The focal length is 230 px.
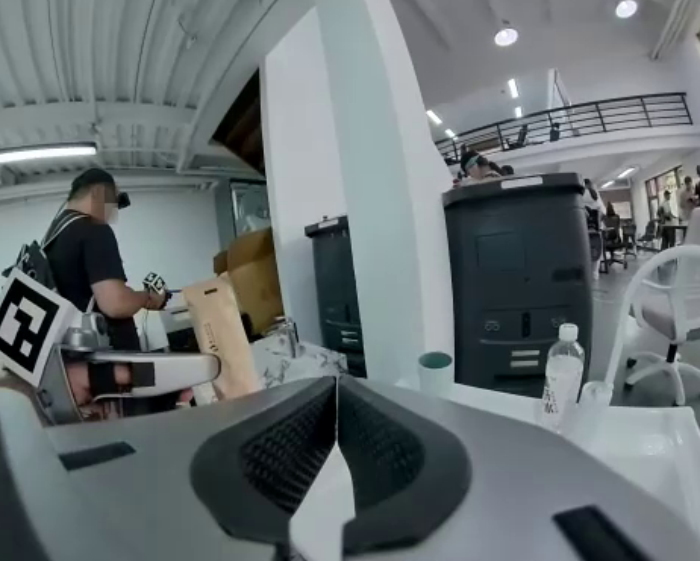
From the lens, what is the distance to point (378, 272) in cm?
63.1

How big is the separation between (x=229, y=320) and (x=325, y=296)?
3.460 ft

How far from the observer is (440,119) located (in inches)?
175.13

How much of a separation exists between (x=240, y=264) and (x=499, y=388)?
1512mm

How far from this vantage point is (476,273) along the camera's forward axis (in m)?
0.735

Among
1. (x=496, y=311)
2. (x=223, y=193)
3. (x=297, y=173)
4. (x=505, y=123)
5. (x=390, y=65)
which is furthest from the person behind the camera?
(x=505, y=123)

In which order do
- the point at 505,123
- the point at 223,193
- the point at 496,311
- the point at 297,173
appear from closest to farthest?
the point at 496,311 → the point at 297,173 → the point at 223,193 → the point at 505,123

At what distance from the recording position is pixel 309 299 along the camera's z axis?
1439 millimetres

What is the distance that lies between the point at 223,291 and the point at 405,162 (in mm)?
502

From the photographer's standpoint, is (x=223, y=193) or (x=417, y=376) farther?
(x=223, y=193)

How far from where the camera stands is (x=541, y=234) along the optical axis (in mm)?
610

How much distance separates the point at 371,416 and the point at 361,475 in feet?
0.108

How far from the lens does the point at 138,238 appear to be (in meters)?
2.560

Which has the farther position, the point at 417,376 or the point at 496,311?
the point at 496,311

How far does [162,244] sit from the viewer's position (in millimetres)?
2791

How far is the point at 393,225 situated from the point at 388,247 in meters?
0.061

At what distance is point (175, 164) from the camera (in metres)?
2.685

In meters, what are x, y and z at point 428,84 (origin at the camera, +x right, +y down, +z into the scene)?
(1.614, -3.919, 3.610)

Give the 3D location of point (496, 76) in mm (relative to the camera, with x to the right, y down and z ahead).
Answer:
(3104, -4180, 3306)

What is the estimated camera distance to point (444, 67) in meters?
3.136

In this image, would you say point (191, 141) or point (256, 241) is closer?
point (256, 241)

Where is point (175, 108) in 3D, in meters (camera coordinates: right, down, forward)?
(-1.823, -1.788, 1.658)

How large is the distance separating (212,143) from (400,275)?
2914mm
